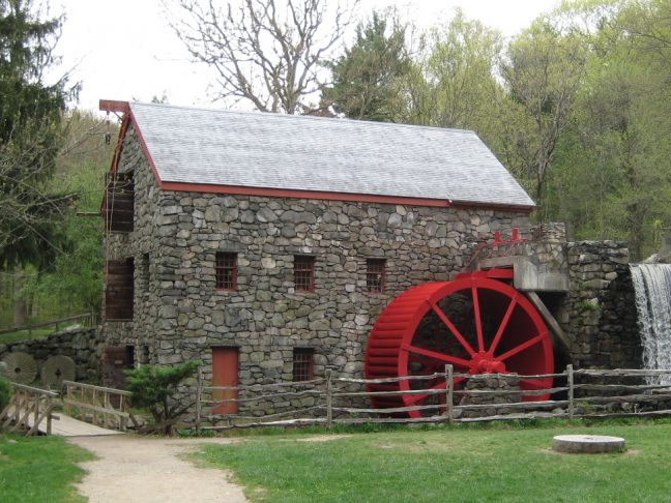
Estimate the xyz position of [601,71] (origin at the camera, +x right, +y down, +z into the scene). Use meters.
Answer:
(9.52, -6.45, 35.50)

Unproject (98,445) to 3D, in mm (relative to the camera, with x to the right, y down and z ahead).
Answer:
(-3337, 2749, 14539)

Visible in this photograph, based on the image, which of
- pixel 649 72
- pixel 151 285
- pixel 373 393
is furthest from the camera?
pixel 649 72

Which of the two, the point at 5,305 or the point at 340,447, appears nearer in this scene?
the point at 340,447

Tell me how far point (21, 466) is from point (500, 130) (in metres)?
23.3

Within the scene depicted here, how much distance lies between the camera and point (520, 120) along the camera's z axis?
107 ft

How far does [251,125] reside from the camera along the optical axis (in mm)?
21179

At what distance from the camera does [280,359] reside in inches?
740

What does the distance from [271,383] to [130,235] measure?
15.4ft

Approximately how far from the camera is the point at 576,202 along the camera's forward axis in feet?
114

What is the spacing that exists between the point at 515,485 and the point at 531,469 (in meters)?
1.08

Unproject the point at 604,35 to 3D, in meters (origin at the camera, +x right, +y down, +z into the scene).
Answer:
(10.27, -8.27, 37.86)

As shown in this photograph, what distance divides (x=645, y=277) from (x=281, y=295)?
7330mm

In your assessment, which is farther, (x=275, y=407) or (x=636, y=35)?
(x=636, y=35)

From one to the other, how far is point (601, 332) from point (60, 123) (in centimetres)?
1160

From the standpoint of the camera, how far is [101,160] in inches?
1421

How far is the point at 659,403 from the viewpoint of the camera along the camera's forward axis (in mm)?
17596

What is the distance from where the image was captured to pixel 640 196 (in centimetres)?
3076

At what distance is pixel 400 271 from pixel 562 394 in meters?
4.09

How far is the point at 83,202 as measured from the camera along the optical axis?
101 ft

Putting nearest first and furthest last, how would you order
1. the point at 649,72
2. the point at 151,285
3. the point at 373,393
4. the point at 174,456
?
the point at 174,456 < the point at 373,393 < the point at 151,285 < the point at 649,72

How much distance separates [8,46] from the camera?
2238cm

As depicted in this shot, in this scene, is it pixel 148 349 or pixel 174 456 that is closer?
pixel 174 456
